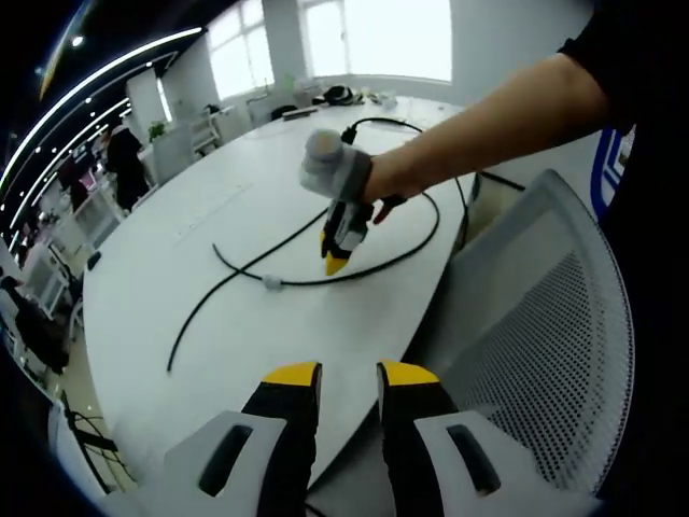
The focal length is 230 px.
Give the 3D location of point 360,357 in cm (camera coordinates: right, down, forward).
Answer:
(1.5, 12.6, 27.9)

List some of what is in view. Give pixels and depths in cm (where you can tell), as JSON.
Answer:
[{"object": "gland", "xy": [272, 281], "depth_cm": 35.5}, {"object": "mesh office chair", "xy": [538, 323]}]

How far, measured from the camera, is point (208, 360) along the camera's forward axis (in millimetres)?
278

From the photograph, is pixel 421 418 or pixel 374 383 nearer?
pixel 421 418

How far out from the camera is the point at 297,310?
1.088 feet

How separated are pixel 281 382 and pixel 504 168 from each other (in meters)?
2.528

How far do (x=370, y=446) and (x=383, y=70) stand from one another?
8.577ft

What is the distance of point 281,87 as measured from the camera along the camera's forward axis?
2.205m

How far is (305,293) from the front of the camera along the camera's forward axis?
351 millimetres

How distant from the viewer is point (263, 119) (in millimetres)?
1260

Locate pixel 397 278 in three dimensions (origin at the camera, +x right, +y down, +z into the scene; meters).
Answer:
(0.079, 0.028, 0.357)

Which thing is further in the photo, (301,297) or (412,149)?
(301,297)

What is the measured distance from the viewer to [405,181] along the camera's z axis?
0.237 m

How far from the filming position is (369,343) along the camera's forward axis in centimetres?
29.1

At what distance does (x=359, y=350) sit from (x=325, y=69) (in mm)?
2811

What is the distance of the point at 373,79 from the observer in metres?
1.776

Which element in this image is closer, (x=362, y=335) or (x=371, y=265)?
(x=362, y=335)

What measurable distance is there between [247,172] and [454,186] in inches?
25.44
